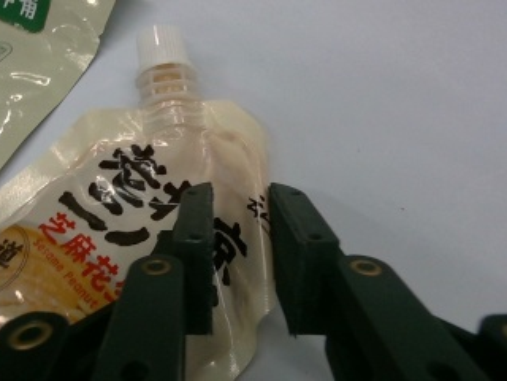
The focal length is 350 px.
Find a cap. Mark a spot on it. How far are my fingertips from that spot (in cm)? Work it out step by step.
Where the fingertips would meet: at (237, 210), depth ~ 11.2 cm
Cap: at (160, 42), depth ~ 10.7 cm
Forward = object depth - fingertip depth = 10.7 - 11.2 = -0.5 cm
Right of the fingertips ~ -2.4 cm
Down from the fingertips ~ -5.3 cm
Distance = sqrt(forward**2 + right**2 + down**2) = sqrt((-0.5)**2 + (-2.4)**2 + (-5.3)**2) = 5.8 cm
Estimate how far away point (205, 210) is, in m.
0.082
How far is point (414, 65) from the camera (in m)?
0.139
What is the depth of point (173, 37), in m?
0.110
